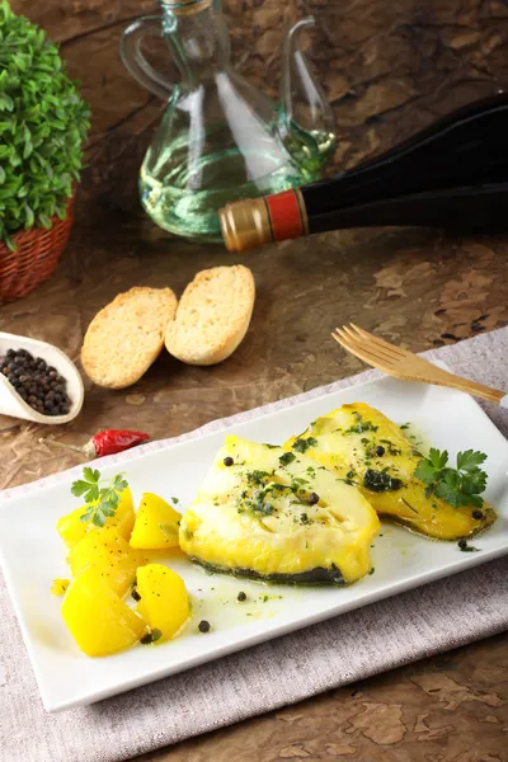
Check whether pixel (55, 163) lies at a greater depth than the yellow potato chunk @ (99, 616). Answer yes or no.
yes
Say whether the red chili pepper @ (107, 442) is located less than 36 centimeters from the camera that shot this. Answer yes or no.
no
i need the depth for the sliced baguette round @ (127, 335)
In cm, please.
approximately 96.3 centimeters
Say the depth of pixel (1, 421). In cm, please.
approximately 92.8 centimeters
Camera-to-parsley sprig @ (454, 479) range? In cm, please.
approximately 74.8 centimeters
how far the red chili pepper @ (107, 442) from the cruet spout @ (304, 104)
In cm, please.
approximately 29.8 centimeters
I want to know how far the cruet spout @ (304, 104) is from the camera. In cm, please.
approximately 104.6 centimeters
